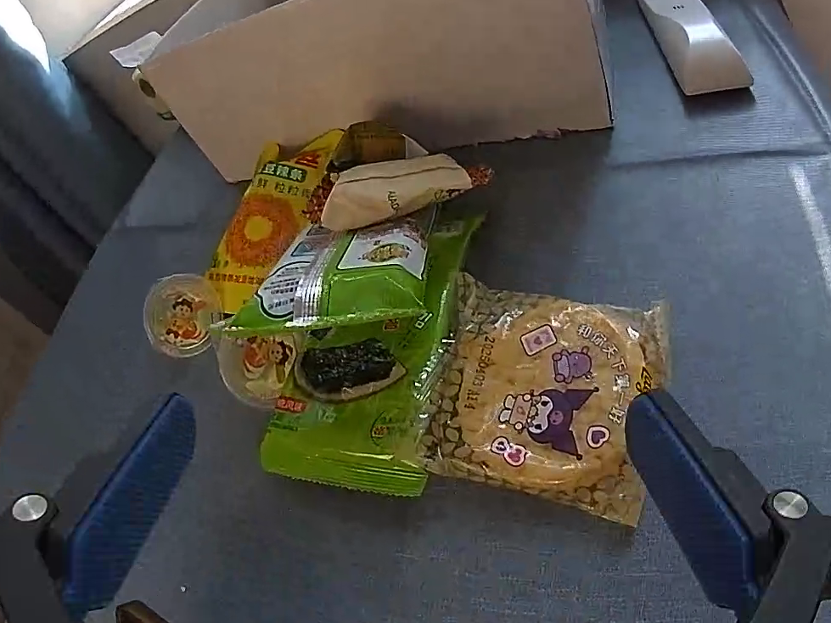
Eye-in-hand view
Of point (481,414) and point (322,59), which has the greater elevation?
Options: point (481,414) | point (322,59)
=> point (322,59)
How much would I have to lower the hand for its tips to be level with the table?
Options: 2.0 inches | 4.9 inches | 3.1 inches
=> 3.1 inches
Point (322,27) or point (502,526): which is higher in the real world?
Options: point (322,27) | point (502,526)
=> point (322,27)
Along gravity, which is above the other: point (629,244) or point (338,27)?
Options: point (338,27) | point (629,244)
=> point (338,27)
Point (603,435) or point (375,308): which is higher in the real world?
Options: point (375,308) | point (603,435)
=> point (375,308)
